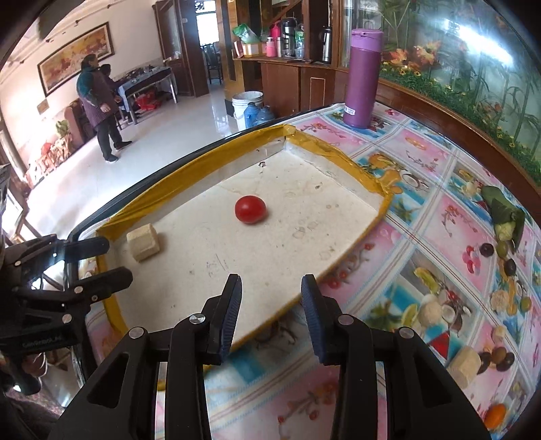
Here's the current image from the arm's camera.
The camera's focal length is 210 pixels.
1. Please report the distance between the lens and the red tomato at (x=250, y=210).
21.1 cm.
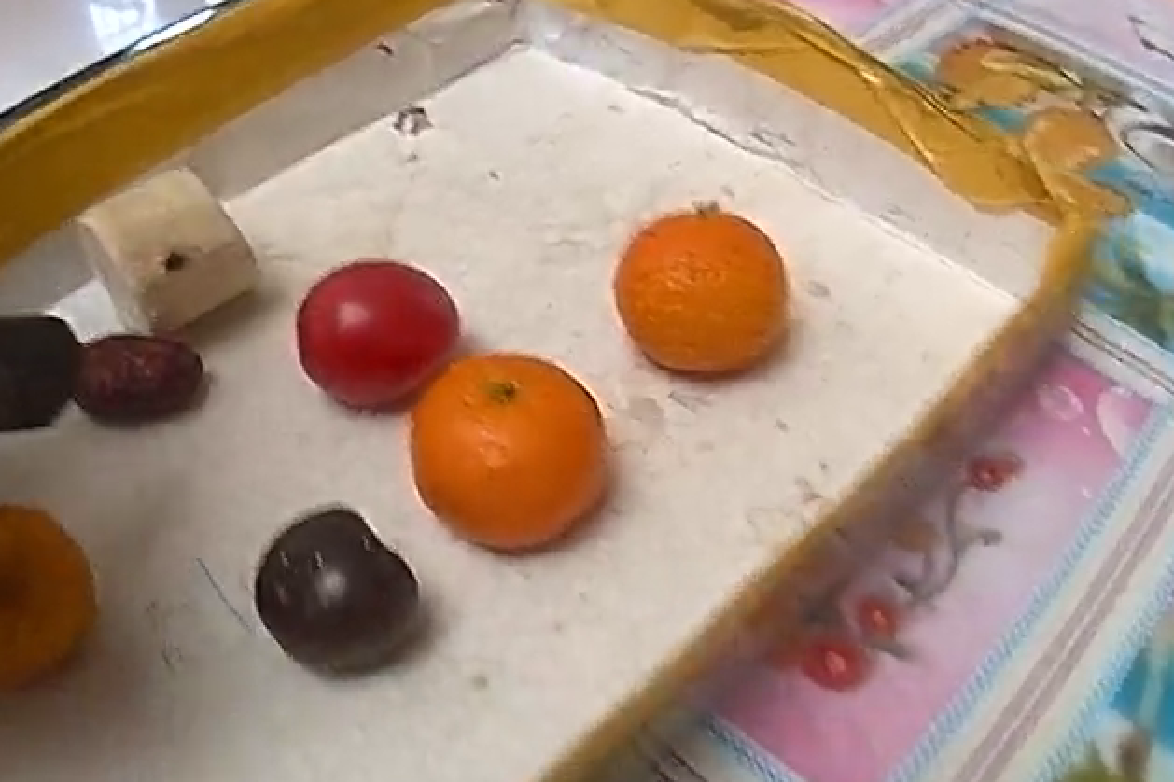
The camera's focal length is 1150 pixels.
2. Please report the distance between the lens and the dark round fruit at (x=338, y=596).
18.4 cm.
